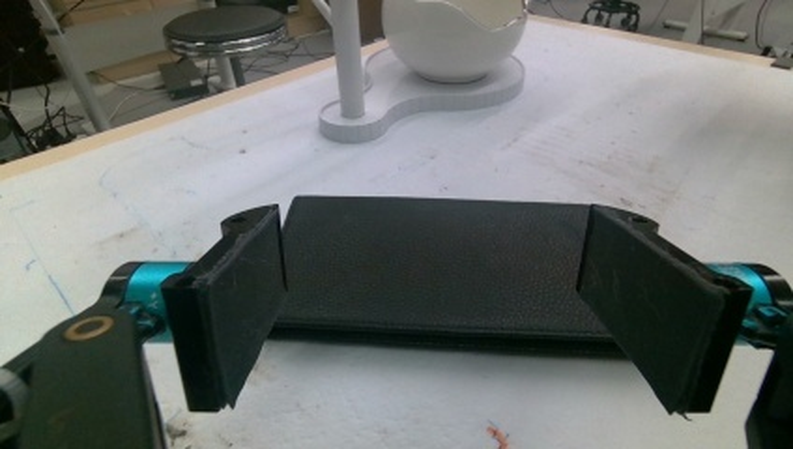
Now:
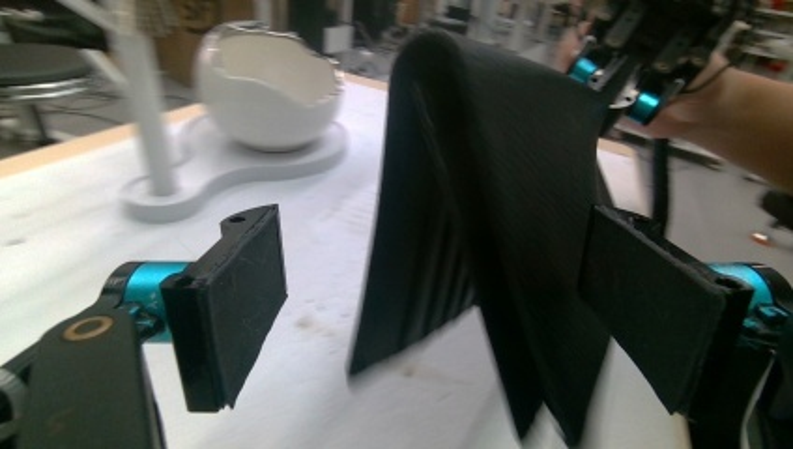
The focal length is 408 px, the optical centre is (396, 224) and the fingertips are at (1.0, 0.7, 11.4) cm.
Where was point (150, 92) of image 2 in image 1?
[352, 18]
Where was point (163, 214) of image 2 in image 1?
[353, 134]
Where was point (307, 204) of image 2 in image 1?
[485, 134]
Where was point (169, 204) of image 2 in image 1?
[359, 125]
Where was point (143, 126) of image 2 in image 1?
[338, 55]
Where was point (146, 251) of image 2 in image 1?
[340, 166]
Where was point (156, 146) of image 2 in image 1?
[350, 73]
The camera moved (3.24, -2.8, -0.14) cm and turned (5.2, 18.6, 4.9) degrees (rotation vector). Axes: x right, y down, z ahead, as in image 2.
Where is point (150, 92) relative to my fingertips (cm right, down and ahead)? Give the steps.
In image 1: (352, 18)
Lens distortion: small
With the camera's turn undone = (352, 18) rotated by (-5.2, -18.6, -4.9) degrees = (195, 56)
Shift in x = 195 − 150 = 45 px
Pixels from centre = 195 − 396 = -201 px
Depth = (focal length × move right − pixels from centre × move ahead) ÷ shift = (408 × 3.24 − (-201) × (-0.14)) ÷ 45 = (1321.92 − 28.14) ÷ 45 = 1293.78 ÷ 45 = 28.8 cm
Right of the camera ≈ -17.6 cm
Down from the camera ≈ -9.4 cm
Offset = (right, down, depth) − fingertips = (-17.6, -9.4, 28.8) − (1.0, 0.7, 11.4) = (-18.6, -10.1, 17.4) cm
Between the fingers? no
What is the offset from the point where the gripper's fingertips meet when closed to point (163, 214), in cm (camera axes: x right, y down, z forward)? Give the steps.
In image 1: (353, 134)
Lens distortion: small
With the camera's turn undone = (353, 134) rotated by (-5.2, -18.6, -4.9) degrees = (204, 176)
Shift in x = 204 − 163 = 41 px
Pixels from centre = 204 − 396 = -192 px
Depth = (focal length × move right − pixels from centre × move ahead) ÷ shift = (408 × 3.24 − (-192) × (-0.14)) ÷ 41 = (1321.92 − 26.88) ÷ 41 = 1295.04 ÷ 41 = 31.6 cm
Right of the camera ≈ -18.3 cm
Down from the camera ≈ -0.8 cm
Offset = (right, down, depth) − fingertips = (-18.3, -0.8, 31.6) − (1.0, 0.7, 11.4) = (-19.3, -1.5, 20.2) cm
Between the fingers? no
